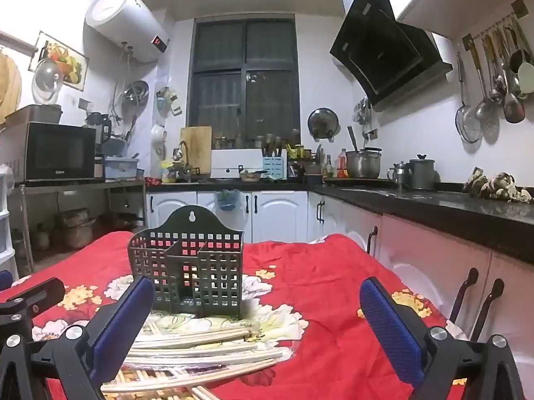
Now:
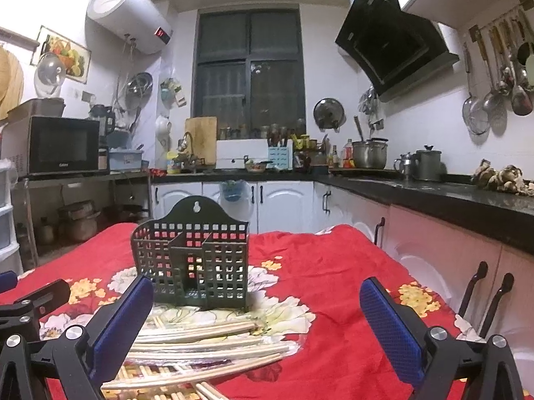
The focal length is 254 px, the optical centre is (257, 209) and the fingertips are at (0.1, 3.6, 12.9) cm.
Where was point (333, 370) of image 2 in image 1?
[326, 375]
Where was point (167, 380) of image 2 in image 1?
[164, 384]
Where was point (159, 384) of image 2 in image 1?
[156, 387]
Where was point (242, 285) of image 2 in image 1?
[236, 293]
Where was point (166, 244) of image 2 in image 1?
[162, 253]
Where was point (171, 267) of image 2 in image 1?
[167, 275]
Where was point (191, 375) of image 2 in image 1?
[187, 380]
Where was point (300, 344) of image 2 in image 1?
[293, 350]
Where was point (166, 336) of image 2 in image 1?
[163, 342]
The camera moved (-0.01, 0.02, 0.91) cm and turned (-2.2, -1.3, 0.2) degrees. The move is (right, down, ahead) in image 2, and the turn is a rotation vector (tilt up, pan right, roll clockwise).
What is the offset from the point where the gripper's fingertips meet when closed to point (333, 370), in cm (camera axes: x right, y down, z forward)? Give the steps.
Match in image 1: (326, 375)
Lens distortion: too large to triangulate
Depth ≈ 21.6 cm
Right of the camera ≈ 7.9 cm
Down from the camera ≈ 16.8 cm
Offset = (right, down, depth) − fingertips = (7.9, 16.8, 21.6) − (0.1, 3.6, 12.9) = (7.8, 13.2, 8.7) cm
Between the fingers? no
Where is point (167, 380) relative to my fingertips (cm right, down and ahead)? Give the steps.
Match in image 1: (164, 384)
Lens distortion: too large to triangulate
Depth ≈ 18.8 cm
Right of the camera ≈ -8.5 cm
Down from the camera ≈ 16.2 cm
Offset = (right, down, depth) − fingertips = (-8.5, 16.2, 18.8) − (0.1, 3.6, 12.9) = (-8.6, 12.6, 5.9) cm
Between the fingers? no
